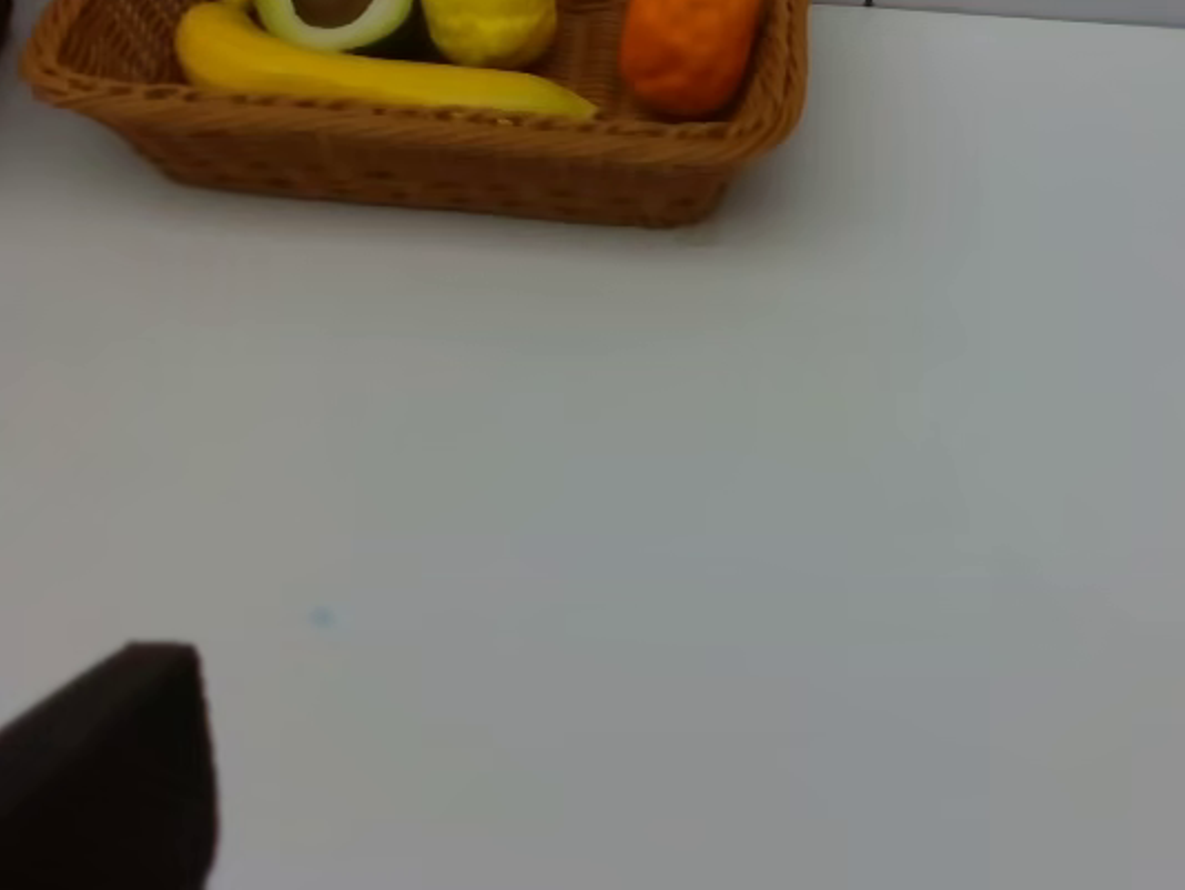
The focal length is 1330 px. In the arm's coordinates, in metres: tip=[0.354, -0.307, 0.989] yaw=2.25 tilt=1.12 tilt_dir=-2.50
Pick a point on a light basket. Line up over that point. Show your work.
Light basket: at (420, 172)
Going straight down, the gripper lands: below the picture
Offset right in the picture ≈ -0.099 m
Offset up in the picture ≈ 0.351 m
Picture right, in the arm's axes = (cos(yaw), sin(yaw)) = (cos(2.25), sin(2.25)) = (-0.628, 0.778)
Picture up, in the arm's axes = (-sin(yaw), cos(yaw)) = (-0.778, -0.628)
Move = offset right × picture right + offset up × picture up = -0.099 × (-0.628, 0.778) + 0.351 × (-0.778, -0.628) = (-0.211, -0.297) m
Target = tip + move = (0.354, -0.307) + (-0.211, -0.297) = (0.143, -0.604) m
Distance to move = √((-0.211)² + (-0.297)²) = 0.364 m
Lined up to begin with (within 0.02 m)? 0.364 ≥ 0.02, so no
